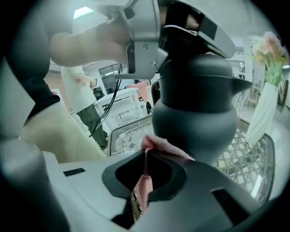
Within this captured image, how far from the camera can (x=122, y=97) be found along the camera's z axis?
84.9 centimetres

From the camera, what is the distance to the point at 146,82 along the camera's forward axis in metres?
1.844

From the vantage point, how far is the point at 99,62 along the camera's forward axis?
10.526ft
